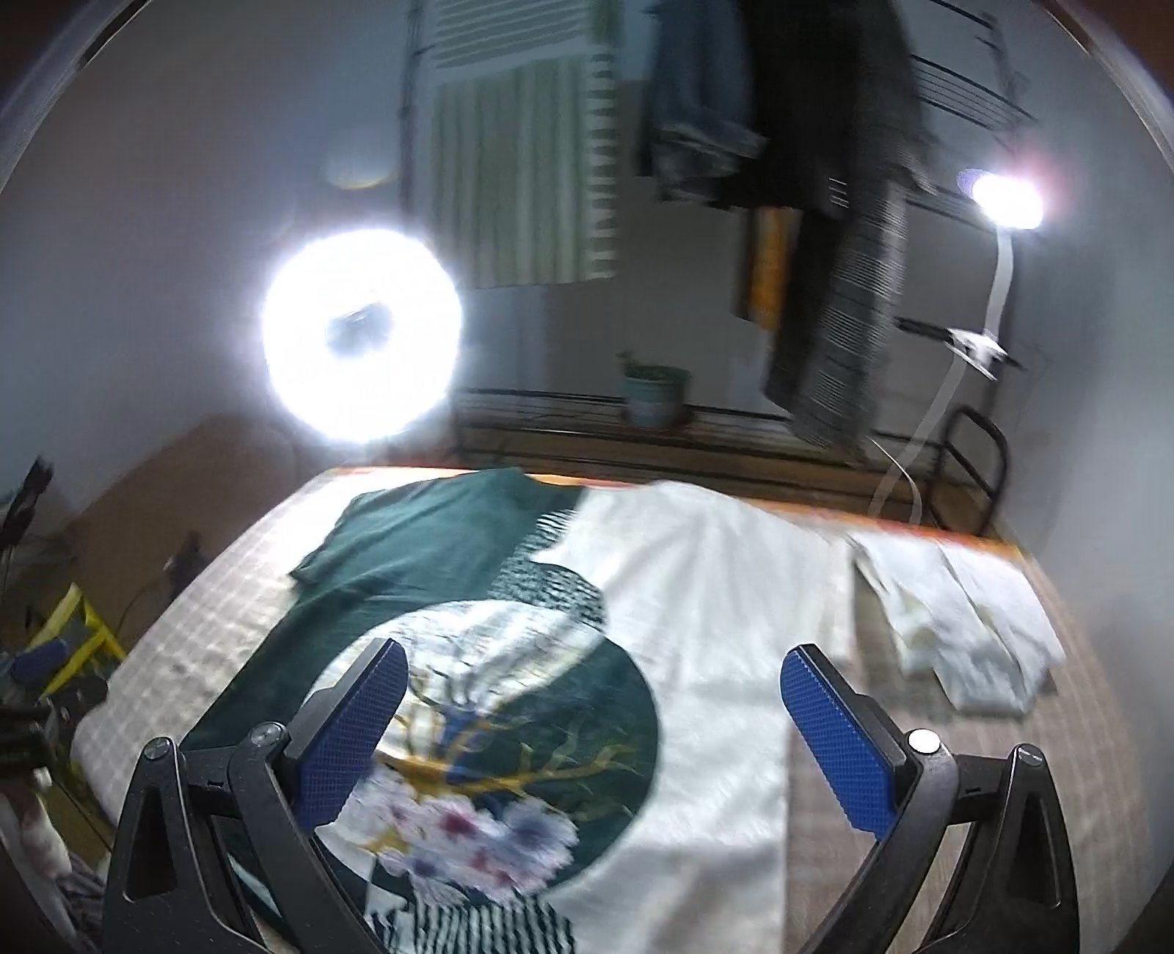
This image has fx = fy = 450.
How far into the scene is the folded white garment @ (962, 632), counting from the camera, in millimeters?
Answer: The z-distance from the camera to the folded white garment @ (962, 632) is 288 millimeters.
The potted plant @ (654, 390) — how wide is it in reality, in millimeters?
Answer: The width of the potted plant @ (654, 390) is 134 millimeters.
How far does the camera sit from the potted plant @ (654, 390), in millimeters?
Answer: The potted plant @ (654, 390) appears at a camera distance of 886 millimeters.
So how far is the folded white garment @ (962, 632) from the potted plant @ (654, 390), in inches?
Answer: Straight-line distance, the folded white garment @ (962, 632) to the potted plant @ (654, 390): 28.5 inches.
